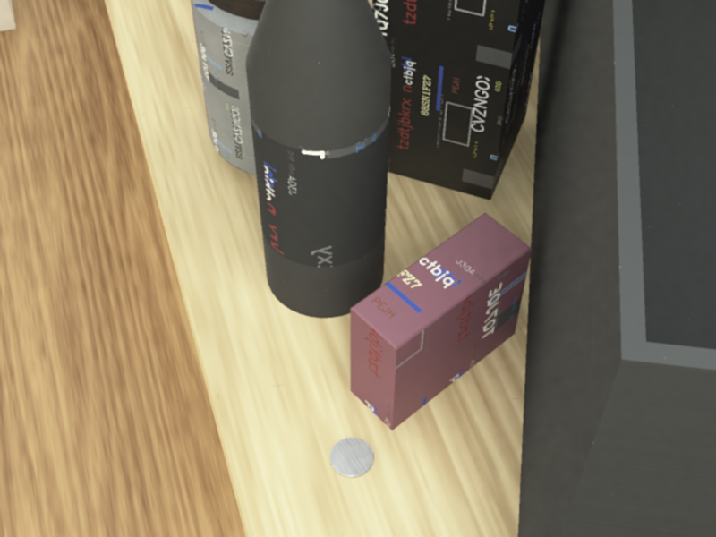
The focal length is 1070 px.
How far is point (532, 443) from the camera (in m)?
0.433
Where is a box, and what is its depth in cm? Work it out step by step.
Position in the image: (437, 319)
Opposite edges: (351, 385), (528, 245)
Span in the image = sqrt((528 - 351)^2 + (385 - 245)^2) = 226 px
Real span ≈ 10.3 cm
Depth = focal length * real span / span in the image = 1070 * 10.3 / 226 = 48.8 cm
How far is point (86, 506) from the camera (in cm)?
119.1
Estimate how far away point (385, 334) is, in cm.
44.1
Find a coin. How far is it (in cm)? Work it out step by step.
Position in the image: (352, 457)
Opposite edges: (329, 457), (373, 457)
Span in the image = 373 - 329 = 44 px
Real span ≈ 2.0 cm
Depth = focal length * real span / span in the image = 1070 * 2.0 / 44 = 48.6 cm
